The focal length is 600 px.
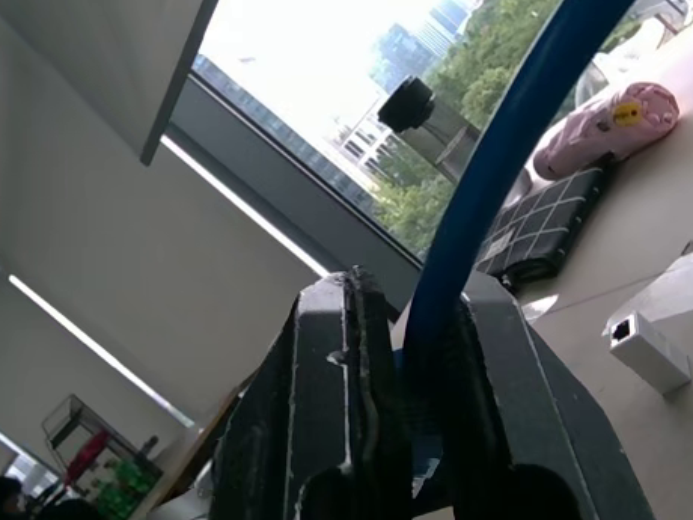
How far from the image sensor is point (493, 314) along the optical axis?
0.255ft

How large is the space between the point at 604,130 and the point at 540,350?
49.4 cm

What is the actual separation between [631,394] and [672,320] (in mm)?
46

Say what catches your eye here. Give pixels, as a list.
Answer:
- thin light-blue cable (535, 88)

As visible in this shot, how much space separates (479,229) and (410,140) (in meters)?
0.623

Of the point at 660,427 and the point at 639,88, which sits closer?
the point at 660,427

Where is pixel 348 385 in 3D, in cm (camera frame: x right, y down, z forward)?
(0.0, 1.4, 6.6)

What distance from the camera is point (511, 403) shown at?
0.065 m

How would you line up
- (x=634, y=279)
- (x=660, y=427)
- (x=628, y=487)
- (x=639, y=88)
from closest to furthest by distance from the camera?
(x=628, y=487)
(x=660, y=427)
(x=634, y=279)
(x=639, y=88)

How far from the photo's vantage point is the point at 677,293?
334mm

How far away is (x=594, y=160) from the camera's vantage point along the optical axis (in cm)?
53.3

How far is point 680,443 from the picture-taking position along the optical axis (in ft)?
0.880

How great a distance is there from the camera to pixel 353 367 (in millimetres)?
69

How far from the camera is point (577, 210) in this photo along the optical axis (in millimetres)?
504

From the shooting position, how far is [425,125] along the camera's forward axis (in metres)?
0.686

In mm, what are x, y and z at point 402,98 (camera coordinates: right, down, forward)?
(67, -191, 698)

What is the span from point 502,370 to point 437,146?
2.047 ft
